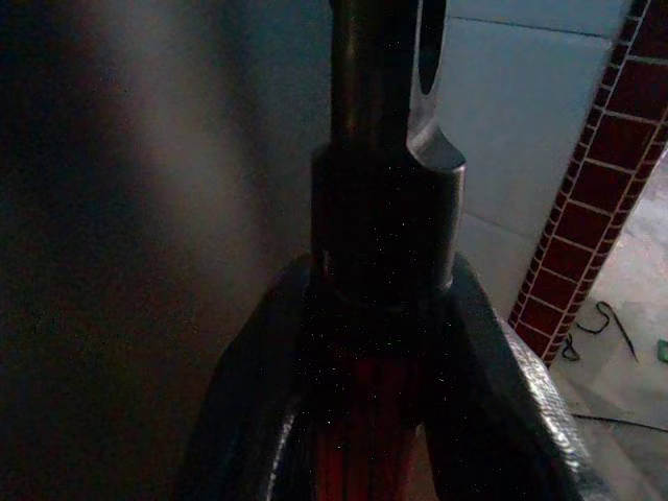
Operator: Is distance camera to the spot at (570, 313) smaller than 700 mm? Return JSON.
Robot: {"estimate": true}
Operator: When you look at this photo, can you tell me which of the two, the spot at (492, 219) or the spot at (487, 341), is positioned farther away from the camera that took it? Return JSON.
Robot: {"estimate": "spot at (492, 219)"}
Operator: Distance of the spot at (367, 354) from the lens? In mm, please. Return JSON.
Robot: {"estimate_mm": 68}
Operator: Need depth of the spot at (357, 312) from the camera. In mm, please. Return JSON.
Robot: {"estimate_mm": 66}
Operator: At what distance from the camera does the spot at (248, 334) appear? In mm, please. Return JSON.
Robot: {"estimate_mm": 66}
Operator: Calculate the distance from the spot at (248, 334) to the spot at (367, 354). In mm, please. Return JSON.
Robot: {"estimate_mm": 19}
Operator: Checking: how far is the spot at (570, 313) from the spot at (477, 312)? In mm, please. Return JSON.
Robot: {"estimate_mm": 552}
